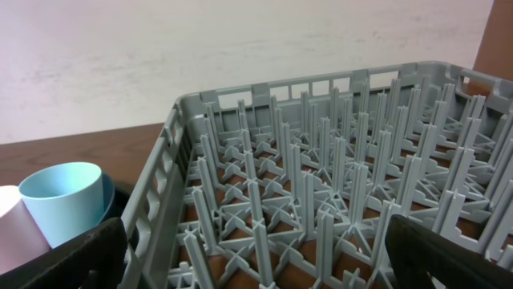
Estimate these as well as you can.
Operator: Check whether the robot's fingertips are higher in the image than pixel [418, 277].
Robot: Yes
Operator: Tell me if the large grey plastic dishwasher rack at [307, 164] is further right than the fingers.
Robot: Yes
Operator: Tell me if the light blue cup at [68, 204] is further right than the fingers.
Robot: No
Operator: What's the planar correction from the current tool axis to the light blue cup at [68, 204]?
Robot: Left: 19.0 centimeters and down: 9.4 centimeters
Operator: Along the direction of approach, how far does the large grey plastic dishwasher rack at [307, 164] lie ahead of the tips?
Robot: 28.7 centimeters
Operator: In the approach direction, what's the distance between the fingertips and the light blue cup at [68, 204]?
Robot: 14.0 centimeters
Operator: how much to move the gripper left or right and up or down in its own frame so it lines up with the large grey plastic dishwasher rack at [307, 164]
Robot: Right: 8.1 centimeters and down: 12.8 centimeters
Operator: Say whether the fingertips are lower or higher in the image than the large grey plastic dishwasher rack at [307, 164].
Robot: Lower
